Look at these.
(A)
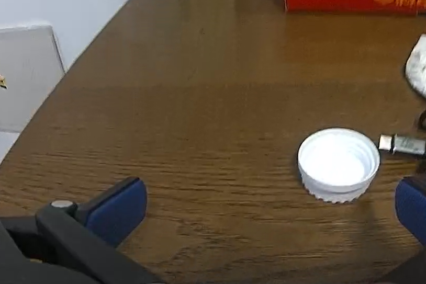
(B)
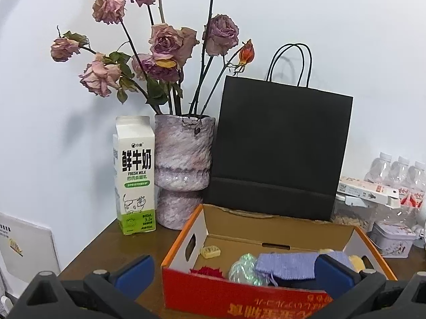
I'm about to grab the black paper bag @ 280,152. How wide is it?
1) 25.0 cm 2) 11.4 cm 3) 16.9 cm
1
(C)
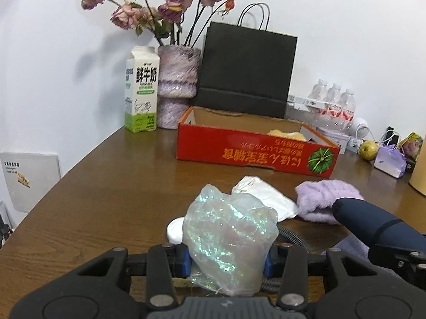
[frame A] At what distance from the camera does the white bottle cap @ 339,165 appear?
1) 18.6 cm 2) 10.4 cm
1
